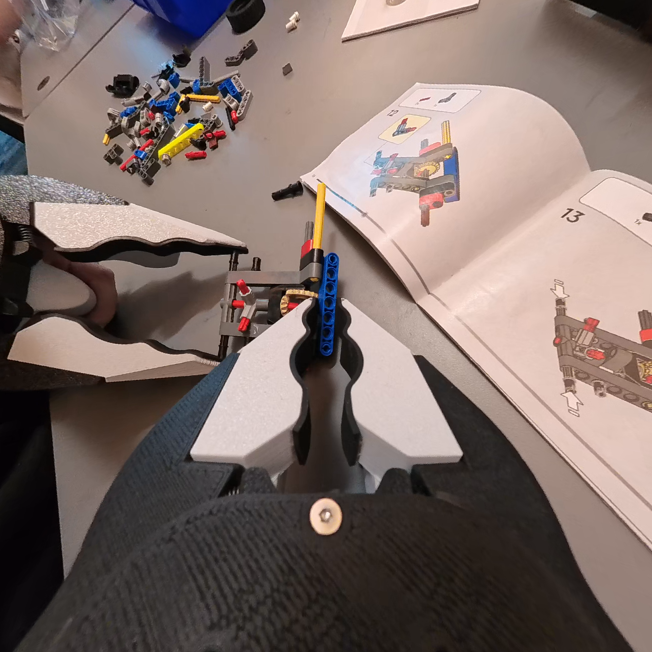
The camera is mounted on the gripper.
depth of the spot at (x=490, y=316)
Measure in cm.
Estimated at 12.9 centimeters.

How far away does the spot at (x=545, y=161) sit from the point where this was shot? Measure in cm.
Roughly 13.0 centimeters.

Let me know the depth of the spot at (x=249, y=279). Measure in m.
Around 0.164 meters.

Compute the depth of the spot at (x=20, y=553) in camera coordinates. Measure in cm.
The depth is 17.0 centimeters.

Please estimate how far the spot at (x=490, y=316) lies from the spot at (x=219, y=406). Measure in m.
That's roughly 0.122 meters.

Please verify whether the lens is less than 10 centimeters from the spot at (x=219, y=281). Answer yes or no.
no

